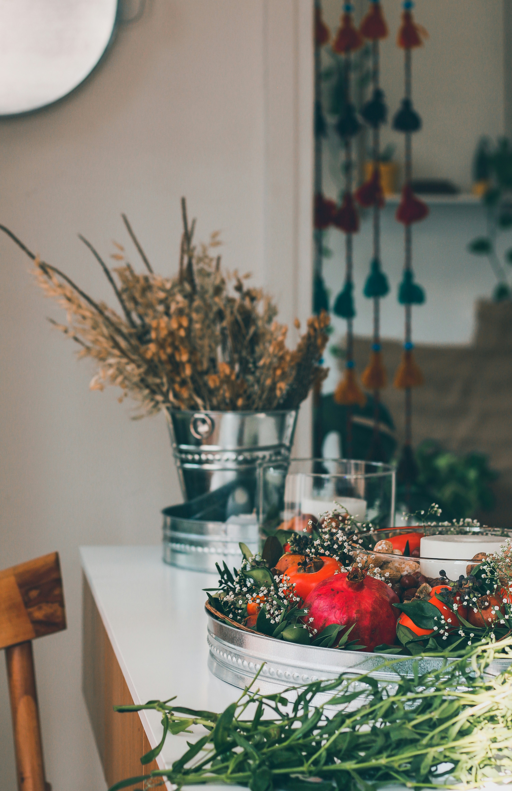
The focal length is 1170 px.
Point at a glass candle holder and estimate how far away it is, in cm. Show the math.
Pixel: (325, 492)
Endpoints: (260, 495), (394, 489)
Size in pixels = √((394 - 260)² + (495 - 489)²) = 134 px
Actual size ≈ 16.7 cm
Depth = focal length × actual size / size in pixels = 1170 × 16.7 / 134 = 145.8 cm
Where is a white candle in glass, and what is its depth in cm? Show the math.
Pixel: (453, 552)
Endpoints: (419, 561), (506, 539)
Size in pixels = √((506 - 419)² + (561 - 539)²) = 90 px
Actual size ≈ 9.1 cm
Depth = focal length × actual size / size in pixels = 1170 × 9.1 / 90 = 118.3 cm
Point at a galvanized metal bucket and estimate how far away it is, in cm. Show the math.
Pixel: (227, 445)
Endpoints: (175, 458), (294, 429)
Size in pixels = √((294 - 175)² + (458 - 429)²) = 122 px
Actual size ≈ 17.1 cm
Depth = focal length × actual size / size in pixels = 1170 × 17.1 / 122 = 164.0 cm
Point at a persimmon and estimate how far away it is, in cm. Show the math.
Pixel: (310, 573)
Endpoints: (290, 581), (339, 562)
Size in pixels = √((339 - 290)² + (581 - 562)²) = 53 px
Actual size ≈ 5.3 cm
Depth = focal length × actual size / size in pixels = 1170 × 5.3 / 53 = 117.0 cm
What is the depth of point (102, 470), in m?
2.04
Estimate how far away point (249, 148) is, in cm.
212.5
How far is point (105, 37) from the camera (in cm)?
199.8
